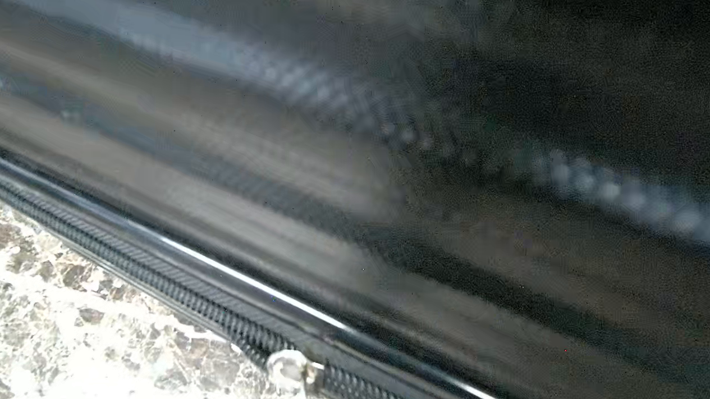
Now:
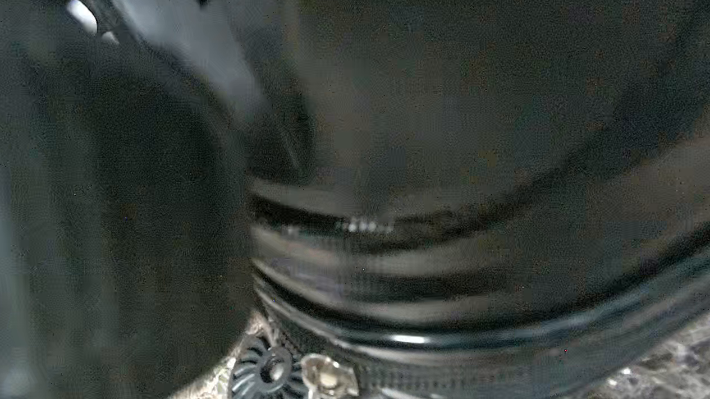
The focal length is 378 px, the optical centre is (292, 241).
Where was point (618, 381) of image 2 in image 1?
hidden
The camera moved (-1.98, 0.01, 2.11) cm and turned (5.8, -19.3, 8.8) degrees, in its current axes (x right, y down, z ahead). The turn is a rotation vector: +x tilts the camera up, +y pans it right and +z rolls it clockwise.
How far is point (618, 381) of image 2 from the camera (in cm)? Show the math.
Match in image 1: hidden, so can't triangulate
Estimated depth ≈ 15.1 cm
